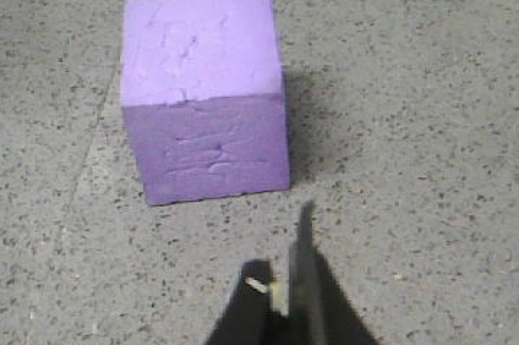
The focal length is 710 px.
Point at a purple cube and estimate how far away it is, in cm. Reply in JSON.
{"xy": [201, 83], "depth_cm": 25.3}
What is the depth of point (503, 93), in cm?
32.3
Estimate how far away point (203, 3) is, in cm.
28.4
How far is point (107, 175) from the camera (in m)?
0.302
